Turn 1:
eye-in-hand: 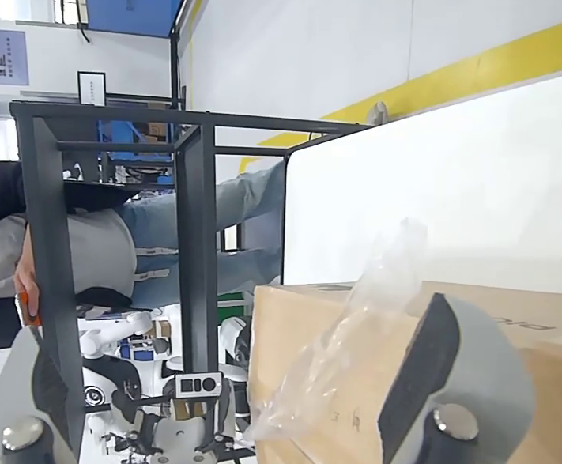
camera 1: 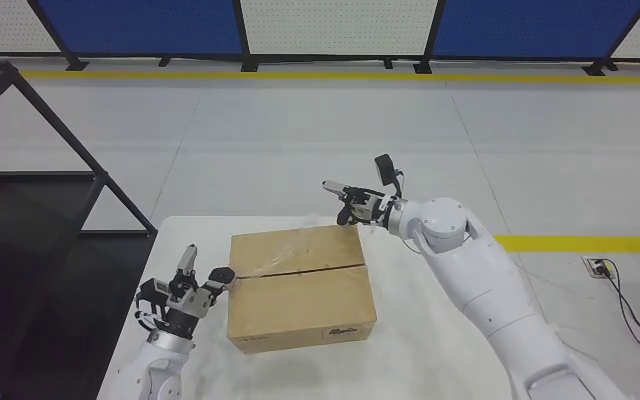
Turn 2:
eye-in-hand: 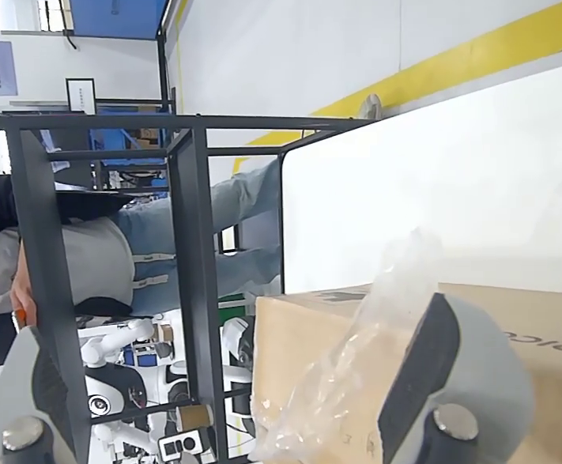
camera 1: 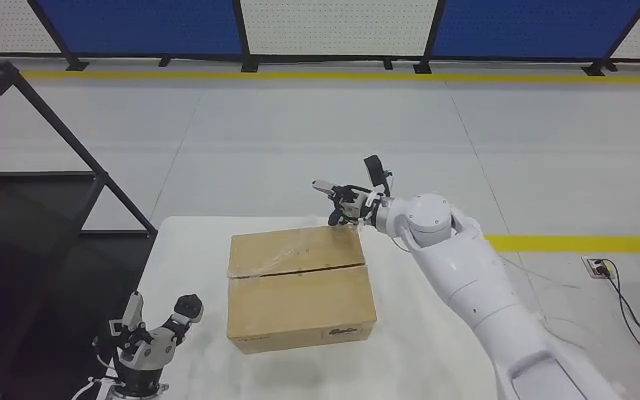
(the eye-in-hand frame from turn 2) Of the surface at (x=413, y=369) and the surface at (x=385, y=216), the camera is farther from the surface at (x=385, y=216).
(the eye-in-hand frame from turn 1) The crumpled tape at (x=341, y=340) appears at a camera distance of 215mm.
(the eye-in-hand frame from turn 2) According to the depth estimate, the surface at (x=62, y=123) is 612mm from the camera.
